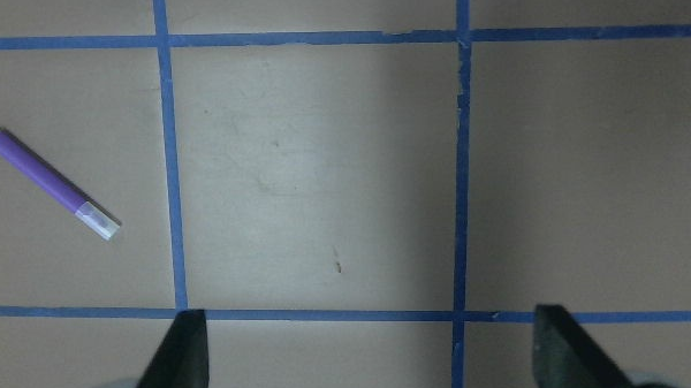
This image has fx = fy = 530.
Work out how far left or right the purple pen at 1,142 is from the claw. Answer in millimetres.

left 283 millimetres

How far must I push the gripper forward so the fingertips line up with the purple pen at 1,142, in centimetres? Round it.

28 centimetres

